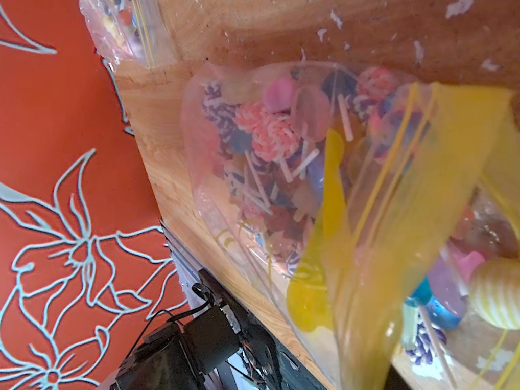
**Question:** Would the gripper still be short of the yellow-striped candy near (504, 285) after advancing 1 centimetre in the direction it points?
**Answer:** Yes

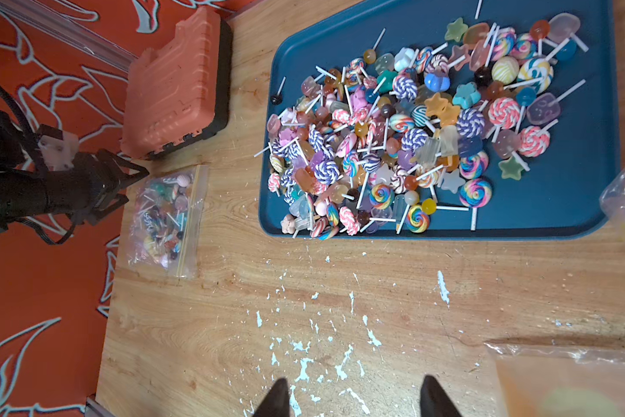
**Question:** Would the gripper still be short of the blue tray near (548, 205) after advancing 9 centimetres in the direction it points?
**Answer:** Yes

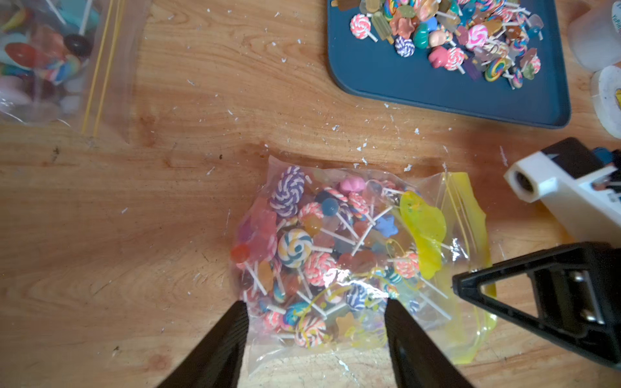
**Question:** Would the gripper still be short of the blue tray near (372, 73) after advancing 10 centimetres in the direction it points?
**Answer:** Yes

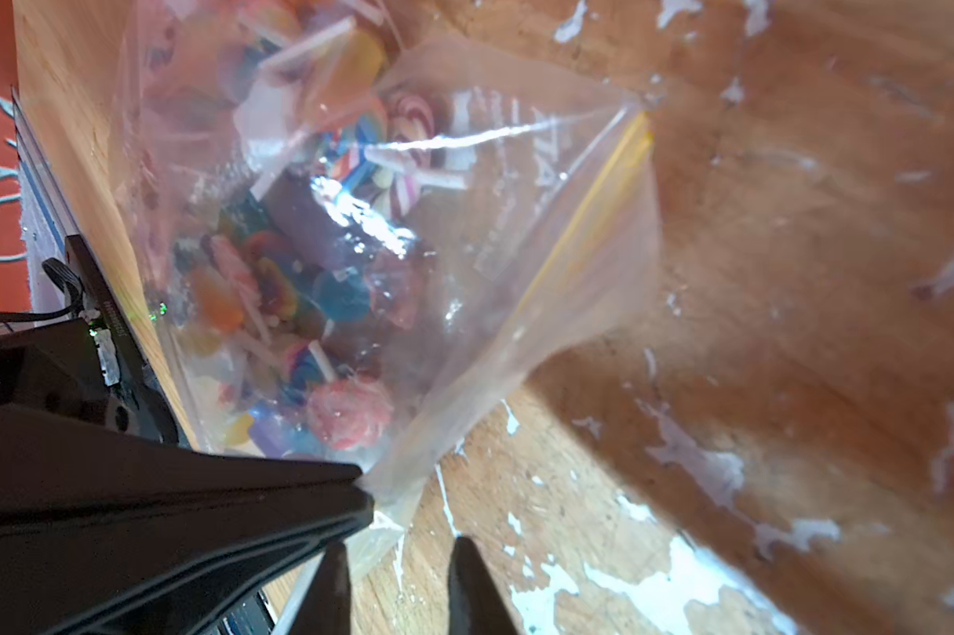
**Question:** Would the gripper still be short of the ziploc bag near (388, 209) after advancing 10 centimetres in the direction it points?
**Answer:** No

